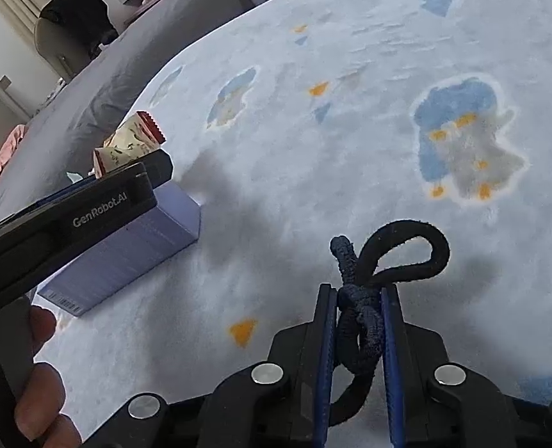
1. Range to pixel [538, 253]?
0.118 m
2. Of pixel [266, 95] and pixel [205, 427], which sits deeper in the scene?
pixel [266, 95]
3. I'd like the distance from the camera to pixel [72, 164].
0.735 m
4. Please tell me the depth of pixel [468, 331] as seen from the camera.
0.121 m
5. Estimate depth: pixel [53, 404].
0.139 m
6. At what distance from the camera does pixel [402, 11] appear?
0.272 m
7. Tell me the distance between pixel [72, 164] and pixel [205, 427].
0.801 m
